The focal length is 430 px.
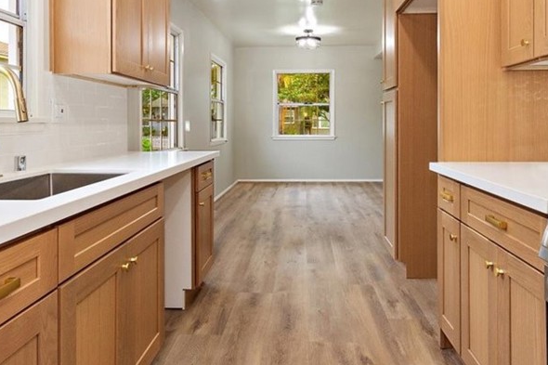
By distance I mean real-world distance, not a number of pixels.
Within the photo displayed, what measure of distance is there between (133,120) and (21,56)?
4.55ft

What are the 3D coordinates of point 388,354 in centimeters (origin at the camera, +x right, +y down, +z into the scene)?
(57, 84, 223)

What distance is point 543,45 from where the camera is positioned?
168 cm

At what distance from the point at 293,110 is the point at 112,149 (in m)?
5.50

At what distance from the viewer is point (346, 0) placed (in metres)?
4.91

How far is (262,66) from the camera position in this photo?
7.97m

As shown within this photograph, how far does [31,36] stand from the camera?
7.04ft

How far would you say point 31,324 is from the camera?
1.10 meters

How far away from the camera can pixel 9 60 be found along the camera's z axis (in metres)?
2.11

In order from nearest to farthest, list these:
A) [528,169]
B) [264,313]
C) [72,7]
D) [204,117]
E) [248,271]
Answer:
[528,169]
[72,7]
[264,313]
[248,271]
[204,117]

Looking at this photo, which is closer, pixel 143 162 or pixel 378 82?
pixel 143 162

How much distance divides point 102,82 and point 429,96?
2301 mm

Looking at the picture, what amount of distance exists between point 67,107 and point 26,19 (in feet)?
1.65

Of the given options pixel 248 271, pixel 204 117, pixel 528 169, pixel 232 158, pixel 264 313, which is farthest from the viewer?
pixel 232 158

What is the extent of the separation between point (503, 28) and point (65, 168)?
2263 millimetres

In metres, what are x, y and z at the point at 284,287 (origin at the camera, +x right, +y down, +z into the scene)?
(0.08, 0.71, 3.09)

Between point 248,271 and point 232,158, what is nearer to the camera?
point 248,271

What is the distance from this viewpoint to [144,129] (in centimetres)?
397

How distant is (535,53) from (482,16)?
432mm

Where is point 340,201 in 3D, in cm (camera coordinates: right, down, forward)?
(99, 25, 640)

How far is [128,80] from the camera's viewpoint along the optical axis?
9.00 ft

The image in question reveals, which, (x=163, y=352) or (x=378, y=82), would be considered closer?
(x=163, y=352)

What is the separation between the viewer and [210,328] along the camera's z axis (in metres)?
2.53
